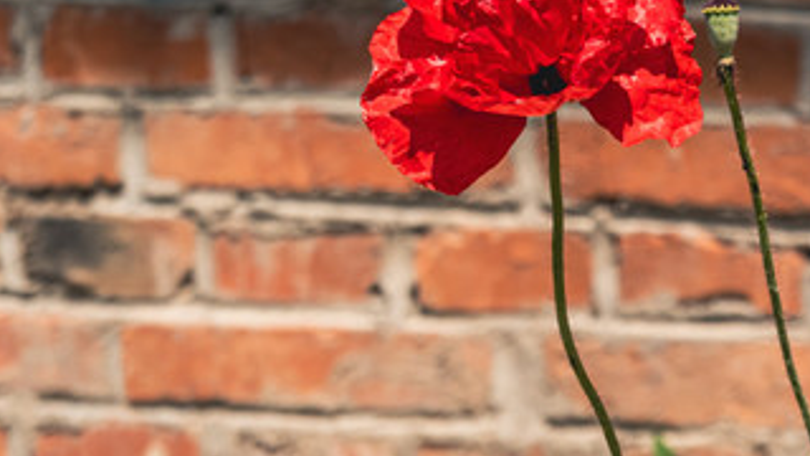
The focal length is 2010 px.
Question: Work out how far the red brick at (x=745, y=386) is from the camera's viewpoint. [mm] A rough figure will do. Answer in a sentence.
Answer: The estimated depth of the red brick at (x=745, y=386) from the camera is 1312 mm.

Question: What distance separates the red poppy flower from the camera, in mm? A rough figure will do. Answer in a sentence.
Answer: The distance between the lens and the red poppy flower is 902 mm.

